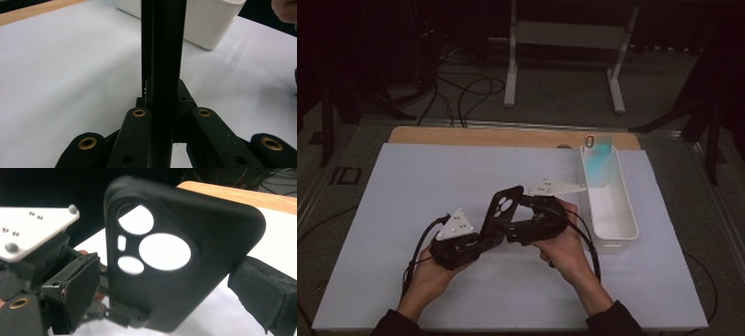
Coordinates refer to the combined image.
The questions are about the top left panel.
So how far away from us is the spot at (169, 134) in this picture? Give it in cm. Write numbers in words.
Eight centimetres.
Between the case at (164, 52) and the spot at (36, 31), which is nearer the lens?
The case at (164, 52).
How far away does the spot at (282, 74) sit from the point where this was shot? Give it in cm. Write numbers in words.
Twenty-nine centimetres.
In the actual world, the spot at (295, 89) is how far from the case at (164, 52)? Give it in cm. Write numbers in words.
Thirty-two centimetres.
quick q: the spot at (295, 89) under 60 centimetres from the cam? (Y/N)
Y.
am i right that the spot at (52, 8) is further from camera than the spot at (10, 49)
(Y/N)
Y.
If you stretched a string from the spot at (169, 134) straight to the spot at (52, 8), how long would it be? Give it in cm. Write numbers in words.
Forty-six centimetres.
